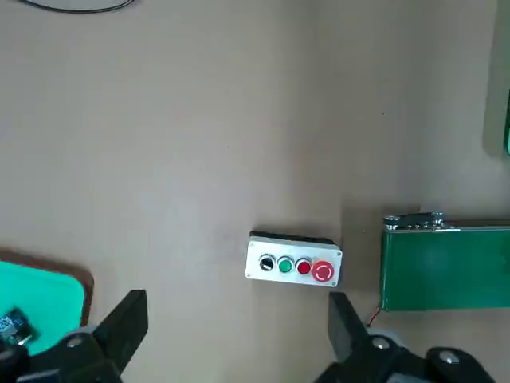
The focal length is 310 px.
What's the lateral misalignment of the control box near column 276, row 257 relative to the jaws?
3.8 cm right.
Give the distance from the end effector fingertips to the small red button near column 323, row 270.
41.1 cm.
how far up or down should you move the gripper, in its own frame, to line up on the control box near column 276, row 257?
10.9 cm down.
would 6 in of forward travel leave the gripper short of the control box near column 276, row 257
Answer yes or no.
Yes.
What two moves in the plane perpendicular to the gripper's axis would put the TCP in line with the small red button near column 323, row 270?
11.8 cm right / 12.8 cm down.
